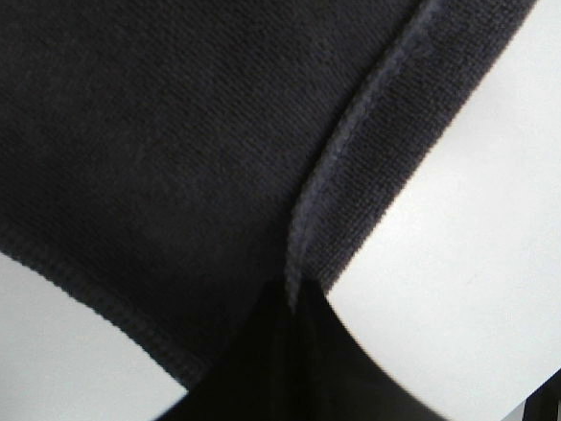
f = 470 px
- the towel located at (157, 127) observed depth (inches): 4.5
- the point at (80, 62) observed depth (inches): 4.3
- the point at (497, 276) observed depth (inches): 7.0
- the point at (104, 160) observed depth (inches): 4.5
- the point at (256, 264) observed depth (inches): 4.8
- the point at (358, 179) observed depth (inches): 4.5
